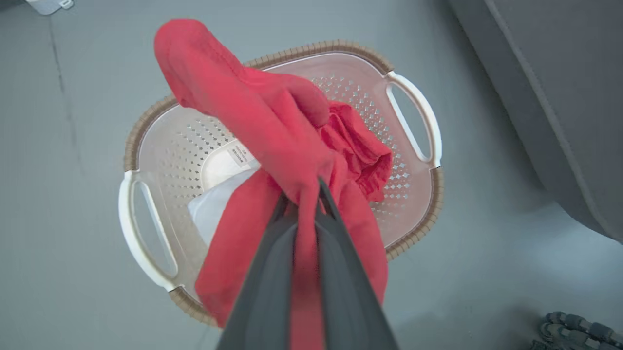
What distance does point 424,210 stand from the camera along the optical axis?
245 mm

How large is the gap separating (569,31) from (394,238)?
1.026 ft

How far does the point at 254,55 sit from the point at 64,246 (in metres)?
0.421

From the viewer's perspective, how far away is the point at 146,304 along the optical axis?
1.139 ft

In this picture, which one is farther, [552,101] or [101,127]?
[101,127]

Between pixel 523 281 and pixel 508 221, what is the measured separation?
0.104 m

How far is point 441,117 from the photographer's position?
0.416 metres

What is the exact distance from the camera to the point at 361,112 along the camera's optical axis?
0.307m

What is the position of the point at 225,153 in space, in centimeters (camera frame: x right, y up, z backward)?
(-13.1, 3.3, -36.0)

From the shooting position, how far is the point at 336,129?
0.875 ft

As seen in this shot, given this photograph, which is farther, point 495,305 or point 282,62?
point 495,305

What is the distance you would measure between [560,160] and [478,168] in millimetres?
110

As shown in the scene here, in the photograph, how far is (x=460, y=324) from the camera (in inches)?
14.96

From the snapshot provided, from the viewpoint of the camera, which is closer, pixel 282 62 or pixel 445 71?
pixel 282 62

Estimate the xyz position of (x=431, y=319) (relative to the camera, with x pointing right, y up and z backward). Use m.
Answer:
(0.191, -0.231, -0.376)

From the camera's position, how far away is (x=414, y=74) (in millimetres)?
421

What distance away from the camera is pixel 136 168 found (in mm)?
222

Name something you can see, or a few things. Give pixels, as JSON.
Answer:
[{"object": "basket", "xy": [316, 47]}]
